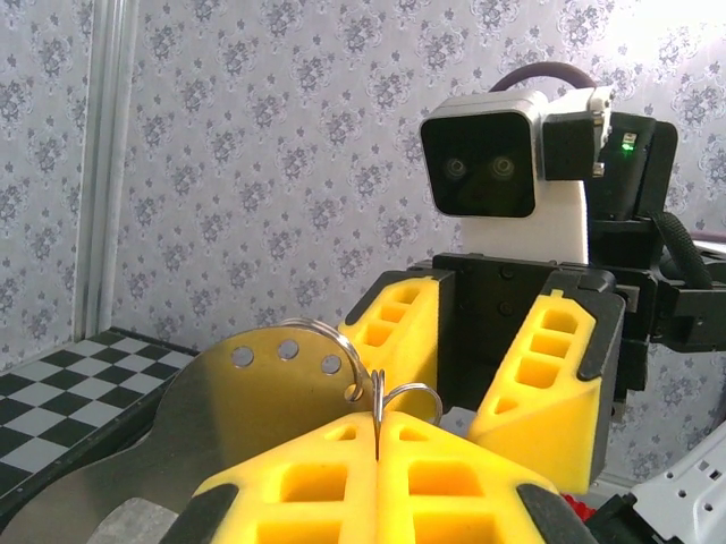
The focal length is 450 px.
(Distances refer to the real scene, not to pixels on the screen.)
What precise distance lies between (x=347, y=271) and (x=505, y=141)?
1.810ft

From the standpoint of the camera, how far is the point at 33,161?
0.60m

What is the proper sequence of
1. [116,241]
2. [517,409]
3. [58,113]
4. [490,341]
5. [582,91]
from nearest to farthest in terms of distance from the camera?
[517,409]
[582,91]
[490,341]
[58,113]
[116,241]

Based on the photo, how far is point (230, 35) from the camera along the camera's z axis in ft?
2.13

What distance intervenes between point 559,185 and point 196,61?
0.67 meters

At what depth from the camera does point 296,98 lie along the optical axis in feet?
2.15

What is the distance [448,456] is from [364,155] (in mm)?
621

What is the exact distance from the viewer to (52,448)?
444 mm

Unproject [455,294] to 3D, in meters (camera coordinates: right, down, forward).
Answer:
(0.036, 0.009, 0.184)

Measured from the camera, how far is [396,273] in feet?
0.59

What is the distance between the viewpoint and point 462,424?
0.69 m

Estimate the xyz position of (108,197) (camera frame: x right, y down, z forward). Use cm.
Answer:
(-42.3, -12.2, 71.7)

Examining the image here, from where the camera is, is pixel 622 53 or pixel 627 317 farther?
pixel 622 53

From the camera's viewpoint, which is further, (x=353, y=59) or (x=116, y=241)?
(x=116, y=241)

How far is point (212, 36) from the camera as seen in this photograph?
654mm

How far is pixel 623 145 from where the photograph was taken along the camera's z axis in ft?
0.69

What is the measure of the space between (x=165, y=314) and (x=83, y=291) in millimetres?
137
